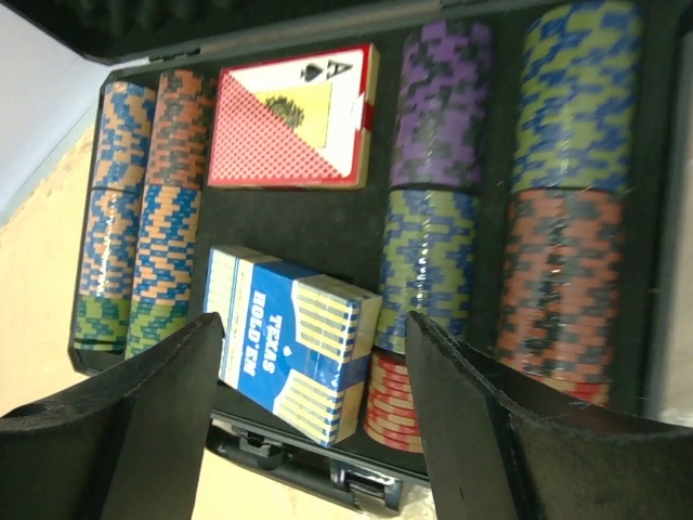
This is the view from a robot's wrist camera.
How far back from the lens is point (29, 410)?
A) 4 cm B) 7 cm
B
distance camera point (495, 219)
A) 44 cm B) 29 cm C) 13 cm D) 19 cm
D
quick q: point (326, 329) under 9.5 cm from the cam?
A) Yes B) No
B
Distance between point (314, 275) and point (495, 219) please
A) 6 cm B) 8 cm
B
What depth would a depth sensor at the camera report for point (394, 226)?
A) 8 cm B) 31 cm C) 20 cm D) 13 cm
C
